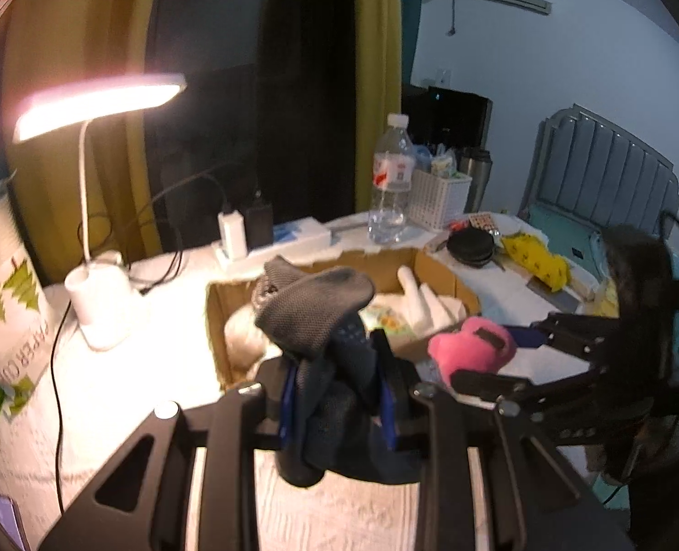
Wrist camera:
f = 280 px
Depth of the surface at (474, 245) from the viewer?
43.1 centimeters.
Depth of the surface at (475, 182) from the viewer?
55.5 centimeters.
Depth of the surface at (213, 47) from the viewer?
52.4 centimeters.
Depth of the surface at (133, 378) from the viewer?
22.1 centimeters.
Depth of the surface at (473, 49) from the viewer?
138.0 centimeters.
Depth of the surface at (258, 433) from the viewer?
6.7 centimeters.
